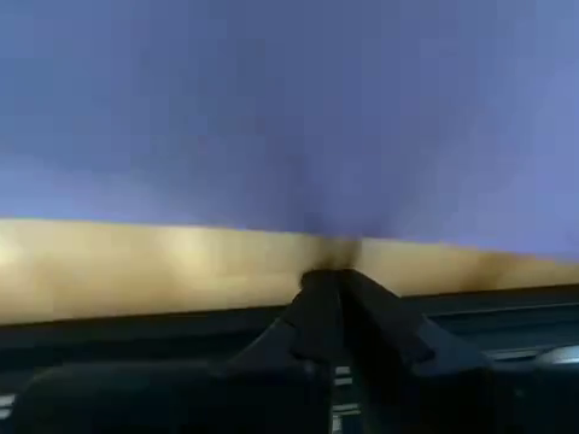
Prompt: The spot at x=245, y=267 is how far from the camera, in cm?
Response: Roughly 10.6 centimeters.

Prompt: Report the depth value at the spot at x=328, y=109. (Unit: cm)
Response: It's about 8.1 centimeters away.

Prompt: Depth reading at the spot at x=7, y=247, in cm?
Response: I'd say 9.4 centimeters.

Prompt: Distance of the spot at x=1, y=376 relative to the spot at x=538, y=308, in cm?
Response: ~15.8 centimeters

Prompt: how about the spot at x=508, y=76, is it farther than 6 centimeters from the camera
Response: yes

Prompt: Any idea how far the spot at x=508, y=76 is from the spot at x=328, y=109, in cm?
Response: Close to 4.1 centimeters.

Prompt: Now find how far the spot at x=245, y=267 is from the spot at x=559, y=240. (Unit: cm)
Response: Straight line: 9.2 centimeters.

